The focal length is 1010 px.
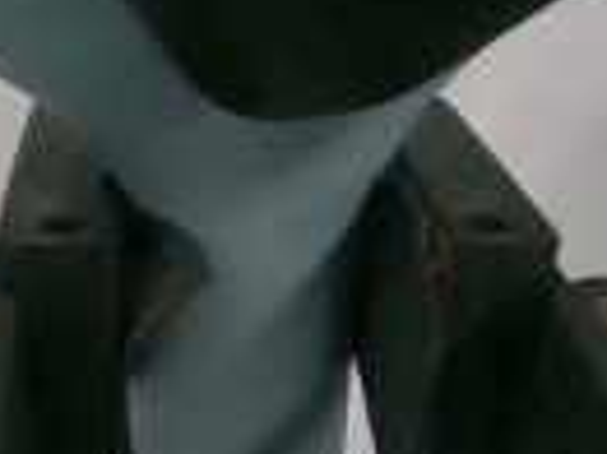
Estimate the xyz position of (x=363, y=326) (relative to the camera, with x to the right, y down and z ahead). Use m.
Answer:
(0.006, 0.010, 0.103)

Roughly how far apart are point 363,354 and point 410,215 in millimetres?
18

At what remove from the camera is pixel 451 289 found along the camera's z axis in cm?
8.3

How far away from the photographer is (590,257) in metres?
0.194

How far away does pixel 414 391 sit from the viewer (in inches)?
3.41

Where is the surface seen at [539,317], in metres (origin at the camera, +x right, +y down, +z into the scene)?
(0.019, 0.008, 0.087)

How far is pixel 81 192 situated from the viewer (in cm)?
8.8

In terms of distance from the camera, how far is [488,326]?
0.085 metres

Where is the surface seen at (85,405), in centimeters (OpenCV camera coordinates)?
(-1.8, 1.5, 8.2)

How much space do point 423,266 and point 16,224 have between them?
35mm

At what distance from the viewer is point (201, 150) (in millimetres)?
85

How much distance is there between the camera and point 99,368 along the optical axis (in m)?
0.082

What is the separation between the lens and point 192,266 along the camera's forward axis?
0.094m

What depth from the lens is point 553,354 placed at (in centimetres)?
8.1

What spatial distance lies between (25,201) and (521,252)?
4.2cm
